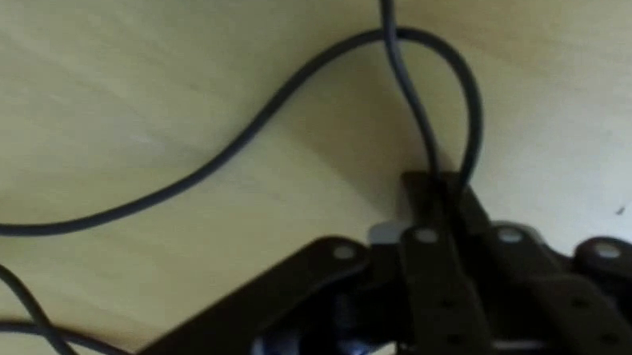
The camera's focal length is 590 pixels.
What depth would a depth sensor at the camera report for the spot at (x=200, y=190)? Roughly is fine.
About 18 cm.

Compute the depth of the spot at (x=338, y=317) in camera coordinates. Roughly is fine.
About 12 cm.

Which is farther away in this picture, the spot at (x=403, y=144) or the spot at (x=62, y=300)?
The spot at (x=62, y=300).

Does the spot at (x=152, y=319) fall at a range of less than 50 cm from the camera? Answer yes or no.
Yes.

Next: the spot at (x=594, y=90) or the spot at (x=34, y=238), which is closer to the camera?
The spot at (x=594, y=90).

